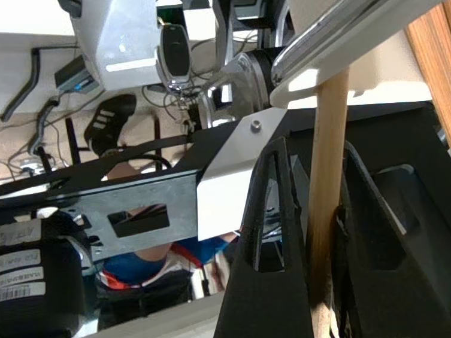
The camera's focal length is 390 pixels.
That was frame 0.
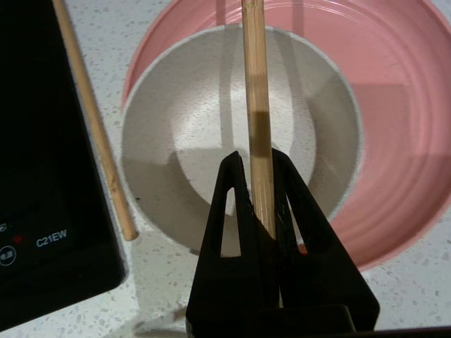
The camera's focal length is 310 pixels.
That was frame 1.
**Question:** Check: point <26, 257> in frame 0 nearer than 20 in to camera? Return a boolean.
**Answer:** true

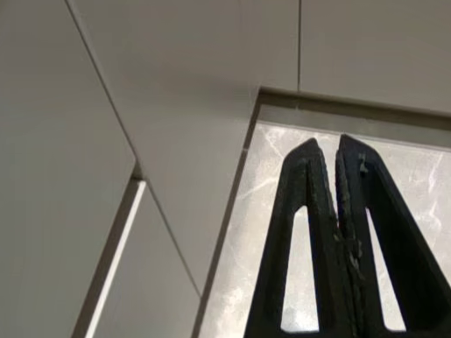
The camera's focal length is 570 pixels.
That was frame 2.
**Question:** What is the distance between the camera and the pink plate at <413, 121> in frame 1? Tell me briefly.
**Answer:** Approximately 6.9 in.

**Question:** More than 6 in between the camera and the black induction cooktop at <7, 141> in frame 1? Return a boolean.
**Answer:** true

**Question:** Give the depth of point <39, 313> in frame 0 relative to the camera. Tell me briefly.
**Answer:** Maybe 12.5 in.

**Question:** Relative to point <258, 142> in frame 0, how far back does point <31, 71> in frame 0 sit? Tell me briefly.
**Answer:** About 28.6 in further away.

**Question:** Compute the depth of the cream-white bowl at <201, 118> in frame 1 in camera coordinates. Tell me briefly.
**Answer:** Its depth is about 7.8 in.

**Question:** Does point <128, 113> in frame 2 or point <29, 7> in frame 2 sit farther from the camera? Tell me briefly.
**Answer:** Point <128, 113> in frame 2 is the farther one.

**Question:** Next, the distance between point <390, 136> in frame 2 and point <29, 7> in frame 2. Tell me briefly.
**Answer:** Somewhere around 31.3 in.

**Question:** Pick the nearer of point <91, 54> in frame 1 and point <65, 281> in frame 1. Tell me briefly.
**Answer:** Point <65, 281> in frame 1.

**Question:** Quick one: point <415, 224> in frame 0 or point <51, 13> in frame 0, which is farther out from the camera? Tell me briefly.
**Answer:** Probably point <51, 13> in frame 0.

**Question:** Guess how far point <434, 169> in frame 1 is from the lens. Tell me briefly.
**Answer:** Its depth is about 6.3 in.

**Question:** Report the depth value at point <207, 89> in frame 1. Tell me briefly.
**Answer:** Roughly 7.6 in.

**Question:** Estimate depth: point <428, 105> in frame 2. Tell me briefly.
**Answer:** 34.9 in.

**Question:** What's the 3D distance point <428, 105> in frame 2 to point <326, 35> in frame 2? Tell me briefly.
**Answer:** That's roughly 8.3 in.

